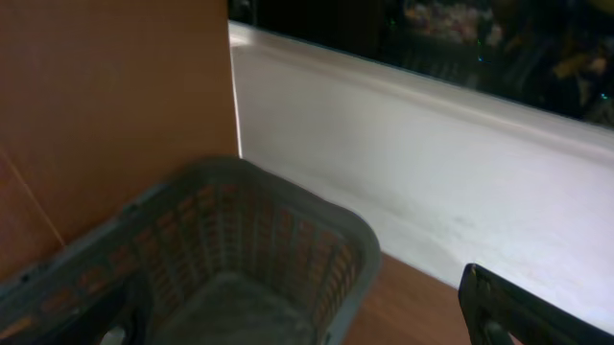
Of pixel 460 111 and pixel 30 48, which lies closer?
pixel 30 48

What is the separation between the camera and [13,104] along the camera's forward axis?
0.315 m

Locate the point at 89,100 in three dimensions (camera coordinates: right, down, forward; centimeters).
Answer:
(-26.4, -8.8, 37.4)

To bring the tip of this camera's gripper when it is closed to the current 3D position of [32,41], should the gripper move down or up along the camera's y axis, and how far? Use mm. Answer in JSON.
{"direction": "up", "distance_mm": 165}

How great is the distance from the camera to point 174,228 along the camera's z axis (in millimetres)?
460

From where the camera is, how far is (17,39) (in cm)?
30.0

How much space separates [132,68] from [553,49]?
26.28 inches

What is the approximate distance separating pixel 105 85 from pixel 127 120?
0.182 ft

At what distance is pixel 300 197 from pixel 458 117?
279 mm

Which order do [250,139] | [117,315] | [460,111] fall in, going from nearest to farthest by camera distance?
[117,315]
[460,111]
[250,139]

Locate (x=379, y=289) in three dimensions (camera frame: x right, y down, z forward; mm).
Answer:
(148, 241, 640)

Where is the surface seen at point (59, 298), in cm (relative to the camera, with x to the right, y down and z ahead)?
(-27.5, 13.9, 34.0)

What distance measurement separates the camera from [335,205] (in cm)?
43.4

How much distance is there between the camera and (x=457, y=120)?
19.32 inches

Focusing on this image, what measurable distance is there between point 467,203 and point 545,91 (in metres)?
0.251

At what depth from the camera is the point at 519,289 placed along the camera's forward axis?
0.076 m

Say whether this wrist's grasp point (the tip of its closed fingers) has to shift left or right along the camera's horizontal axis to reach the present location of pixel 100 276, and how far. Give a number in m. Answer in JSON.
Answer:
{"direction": "left", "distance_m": 0.253}

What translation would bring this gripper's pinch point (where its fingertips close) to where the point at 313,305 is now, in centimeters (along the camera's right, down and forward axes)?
(1.0, 19.2, 43.5)

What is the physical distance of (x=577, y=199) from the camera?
459mm

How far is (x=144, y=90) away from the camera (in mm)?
433

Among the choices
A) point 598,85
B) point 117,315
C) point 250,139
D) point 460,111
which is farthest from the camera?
point 250,139

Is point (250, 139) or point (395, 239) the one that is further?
point (250, 139)

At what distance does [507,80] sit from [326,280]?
0.500 m

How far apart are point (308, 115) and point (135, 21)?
34.0 centimetres

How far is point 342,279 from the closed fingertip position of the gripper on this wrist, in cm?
34.9

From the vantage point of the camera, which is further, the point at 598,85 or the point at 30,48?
the point at 598,85

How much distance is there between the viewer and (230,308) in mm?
550
